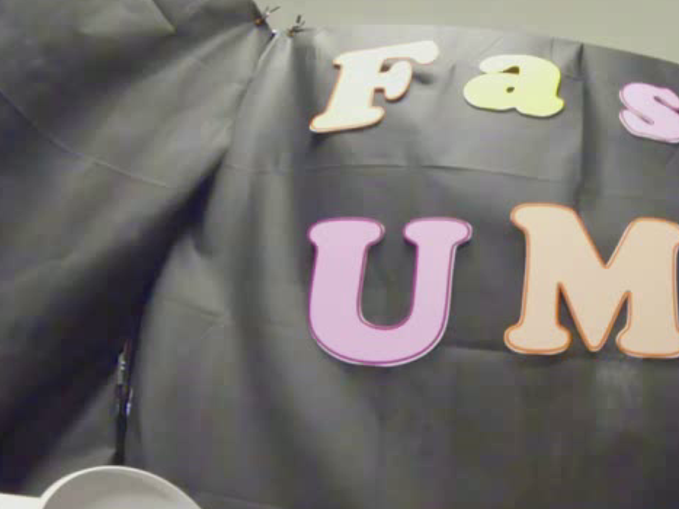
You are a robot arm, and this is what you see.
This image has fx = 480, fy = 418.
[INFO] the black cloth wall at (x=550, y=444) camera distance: 65 cm.
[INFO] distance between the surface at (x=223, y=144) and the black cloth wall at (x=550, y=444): 100 cm.
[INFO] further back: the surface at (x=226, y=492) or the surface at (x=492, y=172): The surface at (x=492, y=172).
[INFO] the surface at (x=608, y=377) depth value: 66 cm.
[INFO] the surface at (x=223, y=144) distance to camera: 110 cm.
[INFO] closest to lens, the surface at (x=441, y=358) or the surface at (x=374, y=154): The surface at (x=441, y=358).
